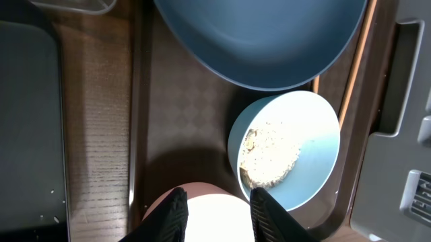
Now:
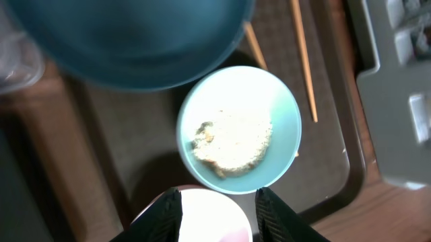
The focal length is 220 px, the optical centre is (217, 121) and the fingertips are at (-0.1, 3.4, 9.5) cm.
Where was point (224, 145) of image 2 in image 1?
[260, 158]
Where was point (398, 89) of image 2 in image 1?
[403, 159]
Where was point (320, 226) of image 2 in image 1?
out of view
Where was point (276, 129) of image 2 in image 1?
[305, 157]
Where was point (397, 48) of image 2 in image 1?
[421, 127]
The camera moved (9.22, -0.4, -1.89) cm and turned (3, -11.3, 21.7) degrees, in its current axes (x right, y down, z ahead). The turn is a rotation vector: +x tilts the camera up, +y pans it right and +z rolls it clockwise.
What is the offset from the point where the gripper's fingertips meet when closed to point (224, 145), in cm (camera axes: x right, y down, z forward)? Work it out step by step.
Same point in image 1: (260, 158)
Lens distortion: small
With the camera's turn undone = (260, 158) rotated by (-3, 11.3, -21.7) degrees = (321, 144)
Shift in x = 321 − 224 = 97 px
Pixels from centre = 321 − 217 = 104 px
Depth = (focal length × move right − pixels from centre × move ahead) ÷ shift = (220 × 9.22 − 104 × (-1.89)) ÷ 97 = (2028.4 − (-196.56)) ÷ 97 = 2224.96 ÷ 97 = 22.9 cm
Right of the camera = (x − centre x) × depth ÷ focal length = (224 − 217) × 22.9 ÷ 220 = 0.7 cm
Down from the camera = (y − centre y) × depth ÷ focal length = (145 − 121) × 22.9 ÷ 220 = 2.5 cm
From the fingertips = (right, down, depth) − fingertips = (0.7, 2.5, 22.9) − (-0.1, 3.4, 9.5) = (0.8, -0.9, 13.4) cm
Between the fingers? no
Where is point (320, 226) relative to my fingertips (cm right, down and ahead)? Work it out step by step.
Same point in image 1: out of view, so can't triangulate
Depth ≈ 28.9 cm
Right of the camera ≈ 13.8 cm
Down from the camera ≈ 14.1 cm
From the fingertips = (right, down, depth) − fingertips = (13.8, 14.1, 28.9) − (-0.1, 3.4, 9.5) = (13.9, 10.7, 19.4) cm
Between the fingers? no
